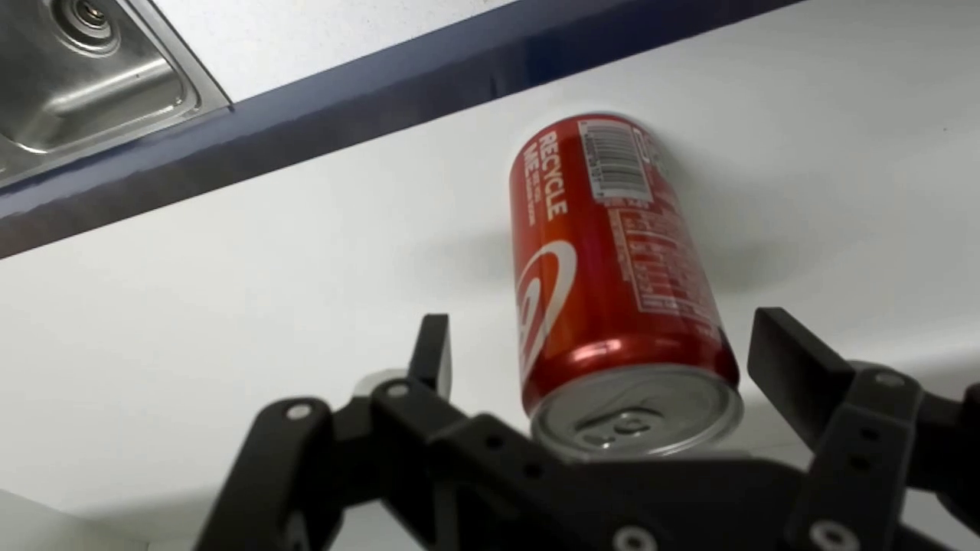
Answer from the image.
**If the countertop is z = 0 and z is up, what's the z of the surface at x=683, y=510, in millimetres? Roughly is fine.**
139 mm

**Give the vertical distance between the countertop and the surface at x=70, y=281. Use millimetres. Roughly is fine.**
0 mm

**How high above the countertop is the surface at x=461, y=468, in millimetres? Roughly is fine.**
131 mm

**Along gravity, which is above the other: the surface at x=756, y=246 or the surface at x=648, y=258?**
the surface at x=648, y=258

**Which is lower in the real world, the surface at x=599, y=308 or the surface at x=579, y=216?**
the surface at x=579, y=216

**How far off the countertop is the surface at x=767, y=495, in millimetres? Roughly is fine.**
136 mm

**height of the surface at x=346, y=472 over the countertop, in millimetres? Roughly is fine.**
122 mm

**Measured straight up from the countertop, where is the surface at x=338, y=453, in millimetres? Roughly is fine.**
120 mm

